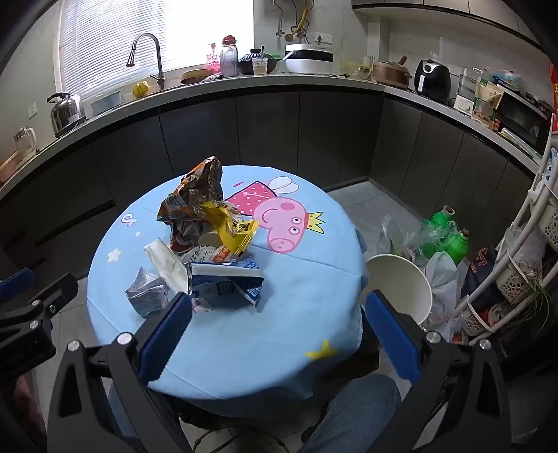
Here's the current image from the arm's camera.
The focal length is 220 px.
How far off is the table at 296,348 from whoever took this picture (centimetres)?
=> 24.3 centimetres.
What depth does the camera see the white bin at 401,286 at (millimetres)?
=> 492 millimetres.
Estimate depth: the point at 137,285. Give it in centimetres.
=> 26.9 centimetres.
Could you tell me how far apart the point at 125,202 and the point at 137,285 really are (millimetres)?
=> 812 millimetres.
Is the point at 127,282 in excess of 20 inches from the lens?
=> No.
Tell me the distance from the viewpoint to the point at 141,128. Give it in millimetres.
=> 686 millimetres.
